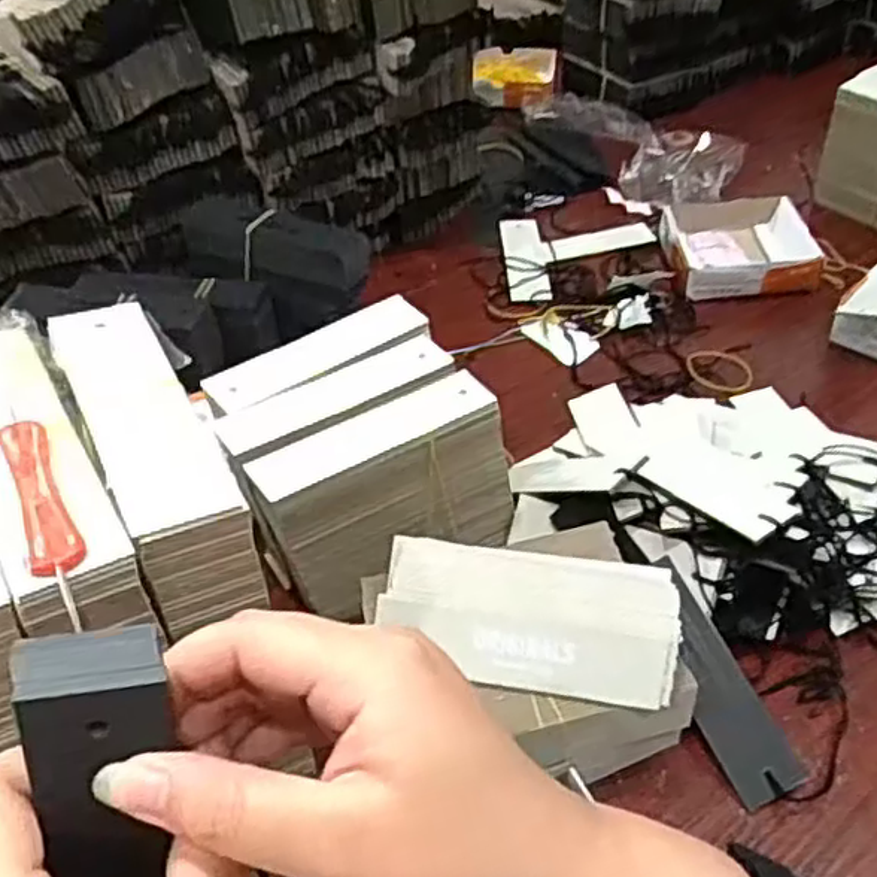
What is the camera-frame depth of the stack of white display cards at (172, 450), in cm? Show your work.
Edge pixels: (101, 309), (225, 618)
Actual size across the line of sight ≈ 11.4 cm
Size in pixels = √((225 − 101)² + (618 − 309)²) = 333 px
Focal length ≈ 920 px
Depth = focal length × actual size ÷ size in pixels = 920 × 11.4 ÷ 333 = 31.5 cm
